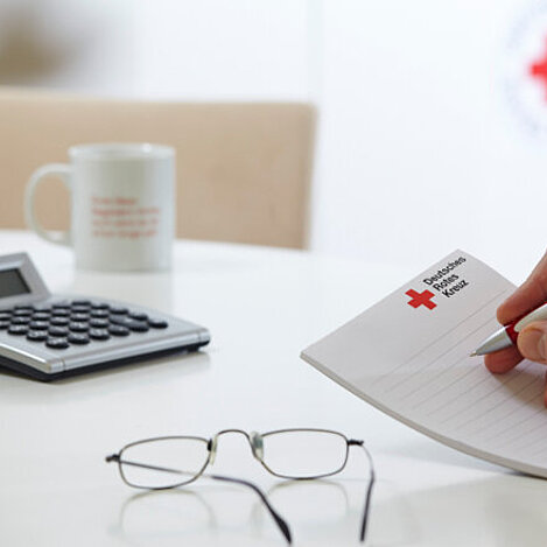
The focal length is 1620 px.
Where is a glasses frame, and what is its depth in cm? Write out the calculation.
Position in the image: (258, 456)
Edge pixels: (106, 456), (374, 479)
Apparent size = √((374 - 106)² + (479 - 456)²) = 269 px
True size ≈ 13.5 cm
Depth = focal length × true size / apparent size = 1620 × 13.5 / 269 = 81.3 cm
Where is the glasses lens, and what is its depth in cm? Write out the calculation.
Position in the image: (163, 462)
Edge pixels: (121, 469), (208, 453)
Apparent size = √((208 - 121)² + (469 - 453)²) = 88 px
True size ≈ 4.5 cm
Depth = focal length × true size / apparent size = 1620 × 4.5 / 88 = 82.8 cm
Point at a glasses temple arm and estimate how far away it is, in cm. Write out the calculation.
Position in the image: (216, 477)
Edge pixels: (106, 456), (288, 526)
Apparent size = √((288 - 106)² + (526 - 456)²) = 195 px
True size ≈ 8.9 cm
Depth = focal length × true size / apparent size = 1620 × 8.9 / 195 = 73.9 cm
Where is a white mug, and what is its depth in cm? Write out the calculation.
Position in the image: (114, 205)
Edge pixels: (35, 170), (173, 231)
Apparent size = √((173 - 35)² + (231 - 170)²) = 151 px
True size ≈ 13.1 cm
Depth = focal length × true size / apparent size = 1620 × 13.1 / 151 = 140.5 cm
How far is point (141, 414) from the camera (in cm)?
92.6
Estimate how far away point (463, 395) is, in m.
0.886
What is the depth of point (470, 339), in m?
0.932
